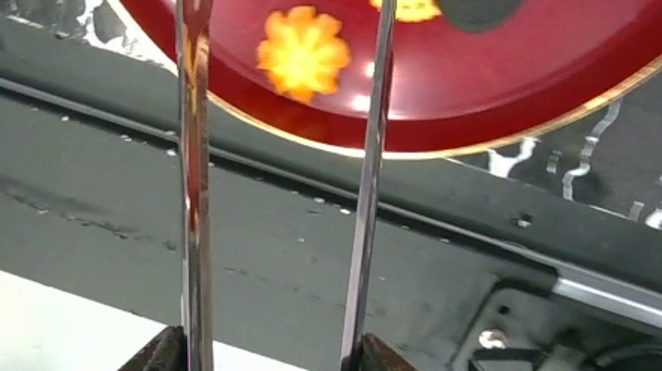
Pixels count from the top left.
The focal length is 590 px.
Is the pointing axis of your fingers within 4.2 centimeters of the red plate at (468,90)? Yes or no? No
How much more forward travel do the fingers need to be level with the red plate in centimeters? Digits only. 16.2
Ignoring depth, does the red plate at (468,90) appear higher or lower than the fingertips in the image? Higher
